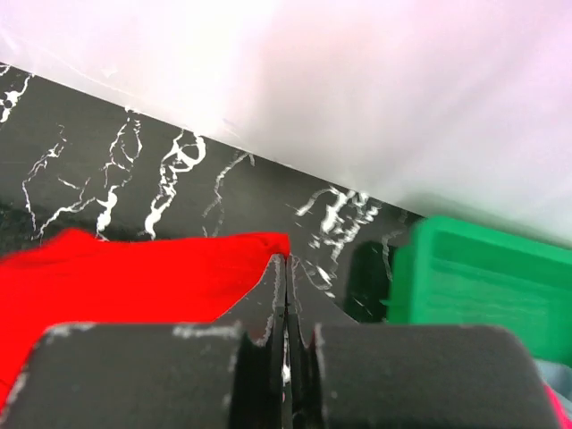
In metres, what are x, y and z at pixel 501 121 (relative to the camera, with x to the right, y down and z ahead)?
(0.109, -0.050, 0.178)

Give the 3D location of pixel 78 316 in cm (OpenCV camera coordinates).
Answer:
(-14.2, 6.6, 23.3)

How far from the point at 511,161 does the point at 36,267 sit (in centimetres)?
31.3

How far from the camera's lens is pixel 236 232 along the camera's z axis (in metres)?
0.274

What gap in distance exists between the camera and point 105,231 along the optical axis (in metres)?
0.254

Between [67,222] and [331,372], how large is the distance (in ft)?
0.896

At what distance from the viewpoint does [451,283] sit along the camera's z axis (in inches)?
11.82

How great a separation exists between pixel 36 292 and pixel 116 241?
0.194 ft

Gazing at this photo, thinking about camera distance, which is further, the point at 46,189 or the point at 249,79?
the point at 46,189

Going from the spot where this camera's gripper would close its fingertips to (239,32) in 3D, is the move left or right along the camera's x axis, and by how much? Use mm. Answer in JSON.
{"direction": "left", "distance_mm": 23}

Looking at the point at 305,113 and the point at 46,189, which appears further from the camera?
the point at 46,189

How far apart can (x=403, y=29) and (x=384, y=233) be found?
184 millimetres

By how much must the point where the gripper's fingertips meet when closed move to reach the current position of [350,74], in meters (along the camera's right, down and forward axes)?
(0.033, -0.093, 0.029)

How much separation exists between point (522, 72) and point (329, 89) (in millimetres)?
90

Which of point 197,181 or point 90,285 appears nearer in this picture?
point 90,285

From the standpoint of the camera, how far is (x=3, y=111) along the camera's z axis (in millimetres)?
257

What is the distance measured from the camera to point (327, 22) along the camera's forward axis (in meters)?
0.153

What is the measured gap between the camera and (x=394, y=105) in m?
0.190

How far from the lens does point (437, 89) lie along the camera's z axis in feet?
0.562

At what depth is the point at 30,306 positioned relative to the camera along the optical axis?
0.230m

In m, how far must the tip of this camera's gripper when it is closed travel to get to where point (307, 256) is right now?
0.134

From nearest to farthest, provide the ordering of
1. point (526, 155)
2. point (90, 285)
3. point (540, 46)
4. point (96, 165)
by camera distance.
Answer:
point (540, 46) < point (526, 155) < point (90, 285) < point (96, 165)

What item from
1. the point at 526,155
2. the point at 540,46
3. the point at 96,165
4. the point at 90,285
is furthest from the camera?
the point at 96,165

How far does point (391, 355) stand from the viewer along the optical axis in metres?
0.032

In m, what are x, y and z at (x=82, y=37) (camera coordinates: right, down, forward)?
(-0.125, -0.110, 0.209)

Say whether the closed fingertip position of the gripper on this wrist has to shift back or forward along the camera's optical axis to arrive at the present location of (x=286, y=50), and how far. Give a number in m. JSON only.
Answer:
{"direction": "forward", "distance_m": 0.026}

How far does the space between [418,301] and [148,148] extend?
0.746 ft
